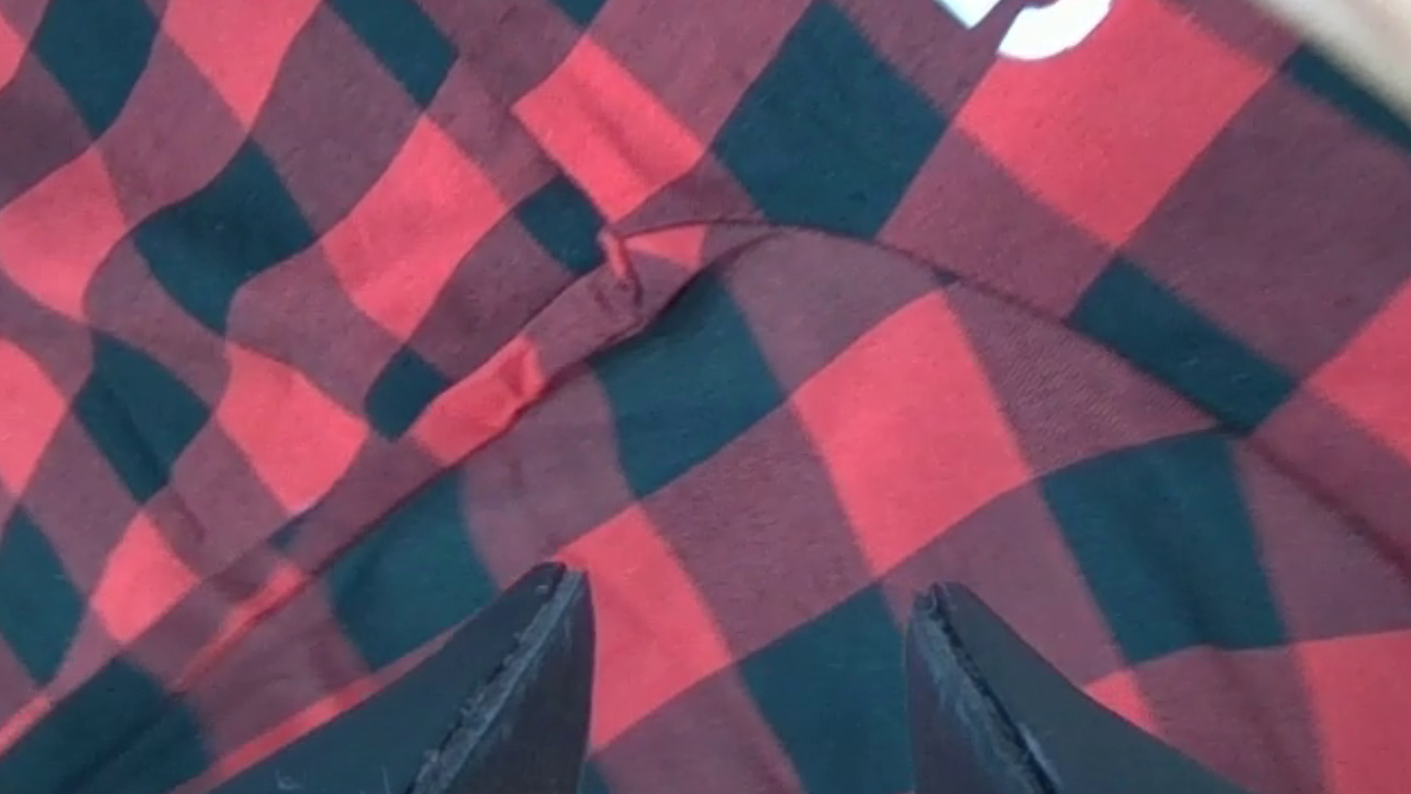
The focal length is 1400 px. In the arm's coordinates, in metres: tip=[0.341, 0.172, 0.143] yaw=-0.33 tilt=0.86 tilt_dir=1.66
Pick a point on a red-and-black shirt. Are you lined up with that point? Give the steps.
Red-and-black shirt: pixel (196, 159)
Spot straight below the gripper: (1030, 467)
Error right in the image ≈ -0.218 m
Error up in the image ≈ 0.067 m
Image right, in the arm's axes = (cos(yaw), sin(yaw)) = (cos(-0.33), sin(-0.33)) = (0.946, -0.324)
Image up, in the arm's axes = (-sin(yaw), cos(yaw)) = (0.324, 0.946)
Move = error right · image right + error up · image up = -0.218 · (0.946, -0.324) + 0.067 · (0.324, 0.946) = (-0.185, 0.134) m
Target = tip + move = (0.341, 0.172) + (-0.185, 0.134) = (0.156, 0.306) m
Distance to move = √((-0.185)² + 0.134²) = 0.228 m
Lined up (within 0.02 m)? 0.228 ≥ 0.02, so no
